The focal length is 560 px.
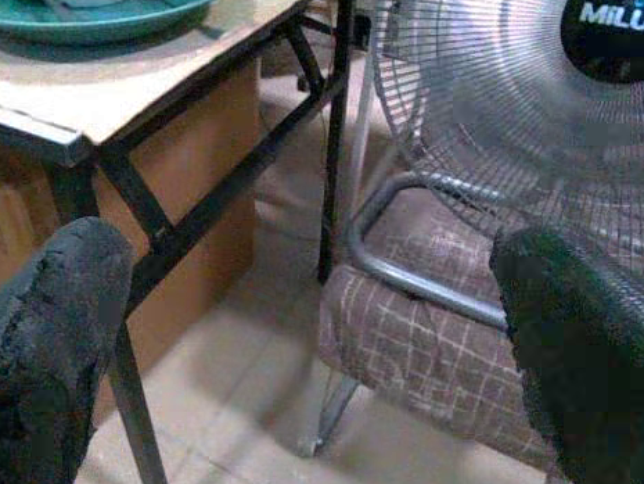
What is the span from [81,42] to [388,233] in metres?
0.394

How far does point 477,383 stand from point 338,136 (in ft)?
1.588

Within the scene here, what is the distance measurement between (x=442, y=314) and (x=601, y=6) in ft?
0.976

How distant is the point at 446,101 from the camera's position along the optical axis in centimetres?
51.3

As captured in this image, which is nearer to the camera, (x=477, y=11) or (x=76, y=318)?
(x=76, y=318)

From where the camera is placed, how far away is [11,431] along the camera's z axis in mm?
60

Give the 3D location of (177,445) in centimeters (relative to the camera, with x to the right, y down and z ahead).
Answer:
(-22.2, 31.2, 86.3)

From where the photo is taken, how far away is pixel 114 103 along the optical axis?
1.032 feet

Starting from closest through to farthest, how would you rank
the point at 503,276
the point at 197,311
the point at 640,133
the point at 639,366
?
the point at 639,366
the point at 503,276
the point at 640,133
the point at 197,311

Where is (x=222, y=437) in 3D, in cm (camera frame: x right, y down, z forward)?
(-15.6, 30.3, 87.9)

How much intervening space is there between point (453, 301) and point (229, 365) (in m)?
0.523

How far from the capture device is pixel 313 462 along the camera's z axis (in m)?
0.867

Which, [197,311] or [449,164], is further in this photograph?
[197,311]

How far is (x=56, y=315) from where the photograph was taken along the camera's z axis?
6.9 centimetres

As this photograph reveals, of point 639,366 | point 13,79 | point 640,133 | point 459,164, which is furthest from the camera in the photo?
point 459,164

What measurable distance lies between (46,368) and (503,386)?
518mm

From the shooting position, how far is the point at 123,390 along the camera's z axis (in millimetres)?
531

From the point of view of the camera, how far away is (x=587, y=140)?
18.01 inches

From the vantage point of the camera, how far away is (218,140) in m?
0.800

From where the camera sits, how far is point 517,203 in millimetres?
538

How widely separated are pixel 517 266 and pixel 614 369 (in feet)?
0.079

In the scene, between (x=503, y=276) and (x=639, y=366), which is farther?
(x=503, y=276)

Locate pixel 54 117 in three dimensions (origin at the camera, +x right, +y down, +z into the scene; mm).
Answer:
(-146, -68, 292)
